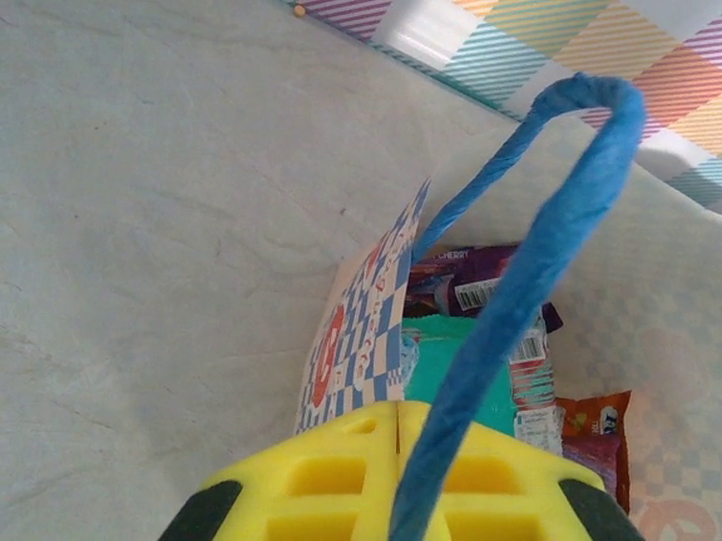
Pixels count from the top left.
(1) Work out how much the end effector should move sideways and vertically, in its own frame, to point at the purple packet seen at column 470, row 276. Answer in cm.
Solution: Right 5.0 cm, then down 8.9 cm
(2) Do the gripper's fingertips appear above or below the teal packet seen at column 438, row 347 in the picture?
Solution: Below
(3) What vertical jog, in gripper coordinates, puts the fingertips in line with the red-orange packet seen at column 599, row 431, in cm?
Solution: Down 19.2 cm
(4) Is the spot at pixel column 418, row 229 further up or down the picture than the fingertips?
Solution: Up
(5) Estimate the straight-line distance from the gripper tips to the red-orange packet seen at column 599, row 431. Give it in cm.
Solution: 29.6 cm
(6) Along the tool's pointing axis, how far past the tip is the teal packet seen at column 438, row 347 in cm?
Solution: 13.8 cm
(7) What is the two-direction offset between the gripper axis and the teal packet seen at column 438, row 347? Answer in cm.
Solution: Right 2.2 cm, then down 8.9 cm
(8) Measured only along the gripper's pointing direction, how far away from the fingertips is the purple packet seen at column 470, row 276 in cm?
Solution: 21.1 cm
